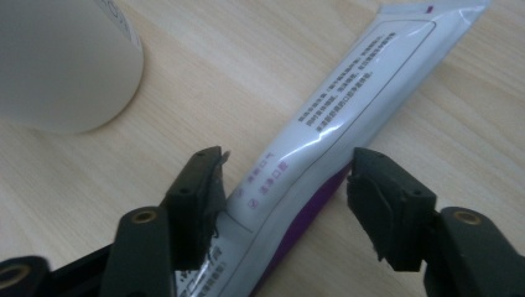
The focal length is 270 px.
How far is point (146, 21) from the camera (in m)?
0.148
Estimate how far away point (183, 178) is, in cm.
7.5
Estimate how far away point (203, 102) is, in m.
0.138
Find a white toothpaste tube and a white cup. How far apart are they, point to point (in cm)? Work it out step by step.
White toothpaste tube: at (290, 182), depth ~ 10.1 cm
White cup: at (72, 57), depth ~ 10.1 cm
Gap across the image ~ 9.5 cm
Depth gap = 10.1 - 10.1 = 0.0 cm
Straight-line distance = sqrt(gap across the image**2 + depth gap**2) = sqrt(9.5**2 + 0.0**2) = 9.5 cm
